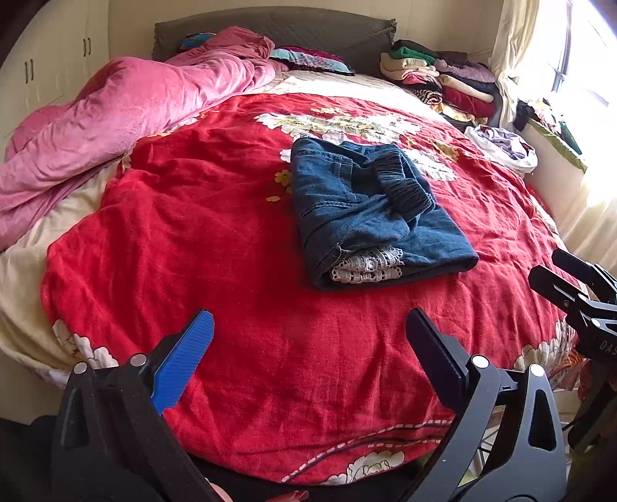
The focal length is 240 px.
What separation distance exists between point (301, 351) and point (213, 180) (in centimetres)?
23.7

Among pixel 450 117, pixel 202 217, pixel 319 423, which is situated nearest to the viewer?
pixel 319 423

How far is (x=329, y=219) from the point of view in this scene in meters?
0.187

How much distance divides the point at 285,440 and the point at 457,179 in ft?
1.499

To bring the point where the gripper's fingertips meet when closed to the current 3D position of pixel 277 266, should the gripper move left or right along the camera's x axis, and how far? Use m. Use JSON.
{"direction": "left", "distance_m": 0.026}

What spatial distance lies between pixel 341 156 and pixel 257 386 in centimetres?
24.8

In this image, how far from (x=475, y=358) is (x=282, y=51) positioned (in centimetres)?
181.8

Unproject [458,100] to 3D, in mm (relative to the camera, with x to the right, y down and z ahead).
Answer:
(1123, -1086, 1259)

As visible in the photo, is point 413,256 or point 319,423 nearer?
point 319,423

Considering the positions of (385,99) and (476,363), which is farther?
(385,99)

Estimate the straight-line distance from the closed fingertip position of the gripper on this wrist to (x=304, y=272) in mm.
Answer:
73

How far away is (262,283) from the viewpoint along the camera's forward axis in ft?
0.634

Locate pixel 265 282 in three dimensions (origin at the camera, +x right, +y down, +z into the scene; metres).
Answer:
(-0.036, 0.030, 0.195)

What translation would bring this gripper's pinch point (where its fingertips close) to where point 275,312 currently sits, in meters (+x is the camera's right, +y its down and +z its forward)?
(-0.025, 0.017, 0.049)

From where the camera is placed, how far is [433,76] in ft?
4.041

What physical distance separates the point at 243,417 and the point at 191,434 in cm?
4.3

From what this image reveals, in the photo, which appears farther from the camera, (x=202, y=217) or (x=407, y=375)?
(x=202, y=217)

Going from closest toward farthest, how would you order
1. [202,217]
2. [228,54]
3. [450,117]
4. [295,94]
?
[202,217] → [295,94] → [228,54] → [450,117]

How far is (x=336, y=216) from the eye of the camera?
0.613 feet

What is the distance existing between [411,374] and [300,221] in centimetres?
16.2

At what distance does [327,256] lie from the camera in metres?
0.175

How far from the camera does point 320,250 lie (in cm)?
17.8

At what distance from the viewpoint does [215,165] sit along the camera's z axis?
311 mm

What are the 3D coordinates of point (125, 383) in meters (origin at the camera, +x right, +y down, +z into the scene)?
(-0.059, 0.044, 0.050)

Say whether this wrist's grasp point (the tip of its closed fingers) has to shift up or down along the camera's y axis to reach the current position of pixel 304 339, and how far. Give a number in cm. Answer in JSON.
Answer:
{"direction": "down", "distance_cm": 3.5}

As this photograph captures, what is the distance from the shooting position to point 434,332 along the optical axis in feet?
0.272

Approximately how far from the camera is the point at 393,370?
6.39 inches
